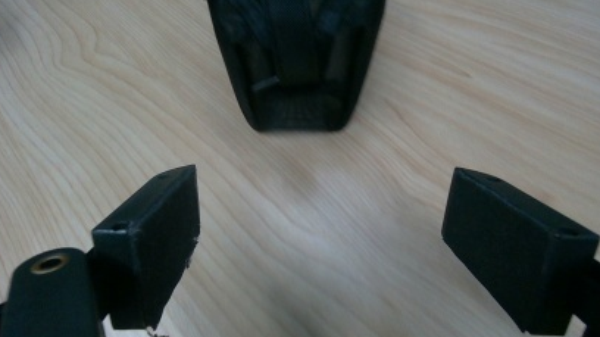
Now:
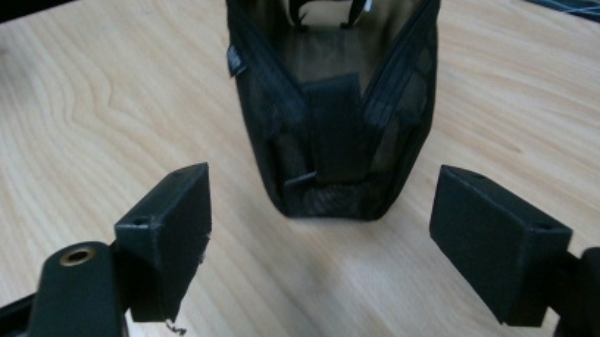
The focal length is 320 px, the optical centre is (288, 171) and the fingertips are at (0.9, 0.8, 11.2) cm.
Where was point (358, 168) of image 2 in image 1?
[313, 68]
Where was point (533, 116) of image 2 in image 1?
[484, 49]
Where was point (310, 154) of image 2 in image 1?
[271, 60]
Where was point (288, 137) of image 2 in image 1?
[253, 43]
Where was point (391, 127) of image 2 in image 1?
[341, 33]
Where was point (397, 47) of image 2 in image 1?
out of view
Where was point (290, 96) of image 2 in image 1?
[252, 6]
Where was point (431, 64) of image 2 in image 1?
out of view
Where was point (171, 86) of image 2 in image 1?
[153, 32]
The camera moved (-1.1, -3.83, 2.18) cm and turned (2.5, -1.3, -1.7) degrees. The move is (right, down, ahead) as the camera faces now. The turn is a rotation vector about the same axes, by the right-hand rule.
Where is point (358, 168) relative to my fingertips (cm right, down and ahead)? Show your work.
Same point in image 1: (313, 68)
Lens distortion: small
Without the rotation = (313, 68) rotated by (-2.5, 1.3, 1.7) degrees = (323, 84)
Shift in y = 84 − 168 = -84 px
Pixels from centre = 84 − 171 = -87 px
Depth = (focal length × move down − pixels from centre × move ahead) ÷ shift = (320 × (-3.83) − (-87) × 2.18) ÷ (-84) = (-1225.6 − (-189.66)) ÷ (-84) = -1035.94 ÷ (-84) = 12.3 cm
Right of the camera = (x − centre x) × depth ÷ focal length = (358 − 288) × 12.3 ÷ 320 = 2.7 cm
Down from the camera = (y − centre y) × depth ÷ focal length = (168 − 171) × 12.3 ÷ 320 = -0.1 cm
From the fingertips = (right, down, depth) − fingertips = (2.7, -0.1, 12.3) − (0.9, 0.8, 11.2) = (1.8, -0.9, 1.1) cm
Between the fingers? maybe
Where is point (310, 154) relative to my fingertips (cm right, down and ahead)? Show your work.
Same point in image 1: (271, 60)
Lens distortion: small
Without the rotation = (271, 60) rotated by (-2.5, 1.3, 1.7) degrees = (282, 75)
Shift in y = 75 − 154 = -79 px
Pixels from centre = 75 − 171 = -96 px
Depth = (focal length × move down − pixels from centre × move ahead) ÷ shift = (320 × (-3.83) − (-96) × 2.18) ÷ (-79) = (-1225.6 − (-209.28)) ÷ (-79) = -1016.32 ÷ (-79) = 12.9 cm
Right of the camera = (x − centre x) × depth ÷ focal length = (310 − 288) × 12.9 ÷ 320 = 0.9 cm
Down from the camera = (y − centre y) × depth ÷ focal length = (154 − 171) × 12.9 ÷ 320 = -0.7 cm
From the fingertips = (right, down, depth) − fingertips = (0.9, -0.7, 12.9) − (0.9, 0.8, 11.2) = (0.0, -1.5, 1.7) cm
Between the fingers? no
